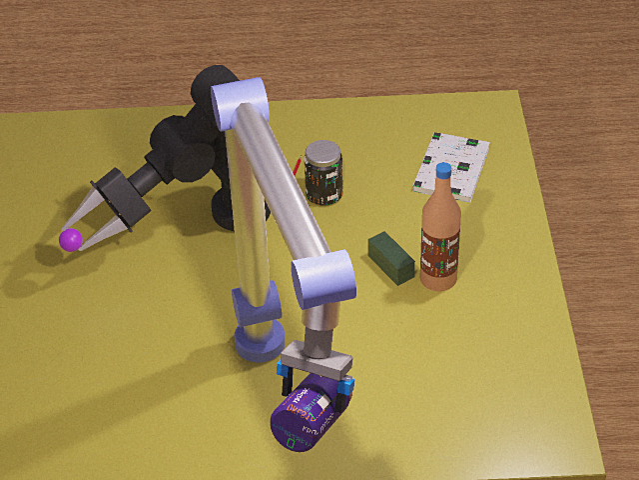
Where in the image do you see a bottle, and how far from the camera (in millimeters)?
[440,234], 2608 millimeters

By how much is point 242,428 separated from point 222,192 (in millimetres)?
584

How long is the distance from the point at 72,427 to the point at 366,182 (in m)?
0.869

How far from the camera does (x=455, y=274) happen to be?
2.713 metres

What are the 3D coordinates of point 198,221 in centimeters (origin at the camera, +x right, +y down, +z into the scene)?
(-26.1, -4.0, 288.7)

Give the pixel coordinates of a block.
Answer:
(390, 258)

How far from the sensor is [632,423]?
3.439 metres

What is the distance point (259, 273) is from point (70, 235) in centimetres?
44.4

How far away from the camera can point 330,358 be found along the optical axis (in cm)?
202.8

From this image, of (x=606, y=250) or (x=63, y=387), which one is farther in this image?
(x=606, y=250)

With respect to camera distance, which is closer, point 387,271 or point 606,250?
point 387,271

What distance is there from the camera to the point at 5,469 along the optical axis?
7.997 ft

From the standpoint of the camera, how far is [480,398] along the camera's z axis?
8.274ft

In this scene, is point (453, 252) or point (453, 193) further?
point (453, 193)

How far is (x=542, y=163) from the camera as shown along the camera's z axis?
4159 millimetres

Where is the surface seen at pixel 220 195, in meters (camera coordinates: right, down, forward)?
(-0.214, -0.096, 2.892)

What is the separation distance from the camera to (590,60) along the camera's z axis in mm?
4522

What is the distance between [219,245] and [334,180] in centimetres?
28.3

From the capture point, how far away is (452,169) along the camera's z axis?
2957mm
